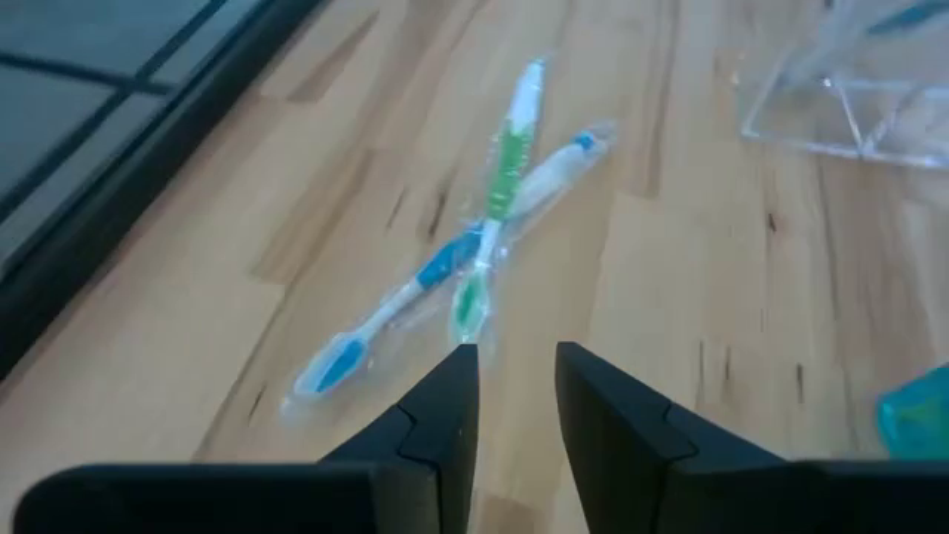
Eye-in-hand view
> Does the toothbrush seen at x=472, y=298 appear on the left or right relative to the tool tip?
left
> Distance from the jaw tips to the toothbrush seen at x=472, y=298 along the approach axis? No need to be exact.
3 in
